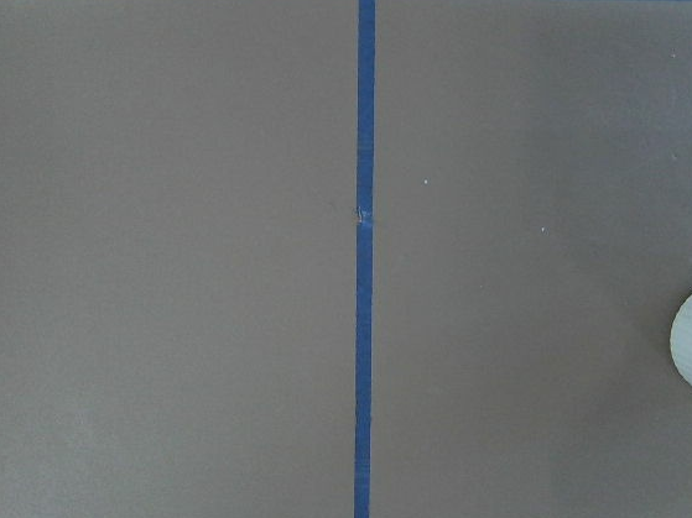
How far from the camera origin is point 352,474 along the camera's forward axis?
0.37 m

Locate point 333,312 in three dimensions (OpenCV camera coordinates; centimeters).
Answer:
(-0.8, 3.3, 35.8)

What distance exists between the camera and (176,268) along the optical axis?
0.35 m

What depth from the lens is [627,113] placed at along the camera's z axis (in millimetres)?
352

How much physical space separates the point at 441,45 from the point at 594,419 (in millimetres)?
254

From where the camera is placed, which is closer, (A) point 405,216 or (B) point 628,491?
(A) point 405,216

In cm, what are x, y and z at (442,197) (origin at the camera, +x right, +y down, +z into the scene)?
(5.9, -3.8, 35.4)

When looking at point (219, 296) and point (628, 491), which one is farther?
point (628, 491)

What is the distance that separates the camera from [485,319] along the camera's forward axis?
0.36m

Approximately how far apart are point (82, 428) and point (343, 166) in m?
0.23

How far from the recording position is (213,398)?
1.182ft

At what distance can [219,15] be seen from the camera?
0.34m

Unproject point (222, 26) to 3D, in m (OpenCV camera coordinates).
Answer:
(-0.073, -0.136, 0.338)

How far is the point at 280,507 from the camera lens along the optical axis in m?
0.37

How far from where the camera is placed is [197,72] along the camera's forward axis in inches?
13.40

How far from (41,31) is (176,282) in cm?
16.6

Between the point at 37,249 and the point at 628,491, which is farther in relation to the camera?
the point at 628,491

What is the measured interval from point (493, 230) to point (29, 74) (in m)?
0.29

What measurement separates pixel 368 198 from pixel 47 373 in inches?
8.97

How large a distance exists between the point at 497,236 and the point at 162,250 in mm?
205

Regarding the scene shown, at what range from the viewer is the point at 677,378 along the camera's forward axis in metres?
0.37
